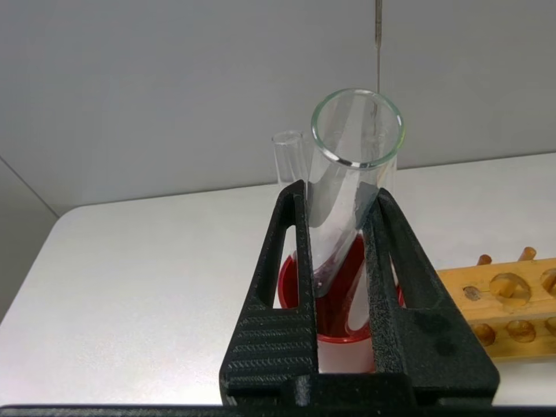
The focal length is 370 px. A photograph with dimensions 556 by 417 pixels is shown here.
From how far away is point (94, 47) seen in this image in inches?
13.02

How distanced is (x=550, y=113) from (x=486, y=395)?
0.404 meters

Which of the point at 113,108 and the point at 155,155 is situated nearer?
the point at 113,108

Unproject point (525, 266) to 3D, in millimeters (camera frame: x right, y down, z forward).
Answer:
(155, 37, 224)

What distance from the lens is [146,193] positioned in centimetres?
47.0

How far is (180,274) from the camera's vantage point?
0.386 meters

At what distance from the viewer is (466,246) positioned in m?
0.340

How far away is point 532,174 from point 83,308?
48.4 centimetres

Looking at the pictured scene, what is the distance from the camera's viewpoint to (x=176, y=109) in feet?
1.233

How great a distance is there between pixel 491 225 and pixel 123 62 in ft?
1.232

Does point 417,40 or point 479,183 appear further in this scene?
point 479,183

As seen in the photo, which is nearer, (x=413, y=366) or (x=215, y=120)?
(x=413, y=366)

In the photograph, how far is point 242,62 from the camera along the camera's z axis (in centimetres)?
33.5

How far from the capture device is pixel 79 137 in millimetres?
406

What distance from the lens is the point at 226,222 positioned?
42.1 cm

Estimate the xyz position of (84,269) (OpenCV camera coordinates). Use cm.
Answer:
(-20.8, 6.5, 41.6)

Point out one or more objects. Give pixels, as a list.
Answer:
- emptied clear tube (348,167)

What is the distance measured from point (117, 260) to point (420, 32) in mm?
374
